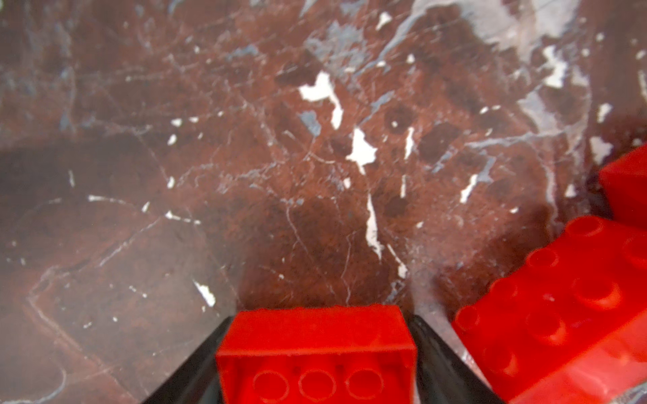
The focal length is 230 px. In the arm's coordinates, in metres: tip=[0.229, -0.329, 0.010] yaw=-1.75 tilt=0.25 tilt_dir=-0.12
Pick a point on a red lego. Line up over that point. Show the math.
Red lego: at (308, 345)
Where the gripper would land: (320, 332)
Gap right in the image ≈ -0.004 m
Gap up in the image ≈ 0.012 m (as if seen from straight overhead; perspective puts the point's pixel below the landing spot)
Image right, in the arm's axes = (cos(yaw), sin(yaw)) = (cos(-1.75), sin(-1.75)) = (-0.178, -0.984)
Image up, in the arm's axes = (-sin(yaw), cos(yaw)) = (0.984, -0.178)
Move = gap right × image right + gap up × image up = -0.004 × (-0.178, -0.984) + 0.012 × (0.984, -0.178) = (0.013, 0.002) m
Target = tip + move = (0.229, -0.329) + (0.013, 0.002) = (0.242, -0.327) m
Length of the move = √(0.013² + 0.002²) = 0.013 m
Lined up before moving (within 0.02 m)? 0.013 < 0.02, so yes
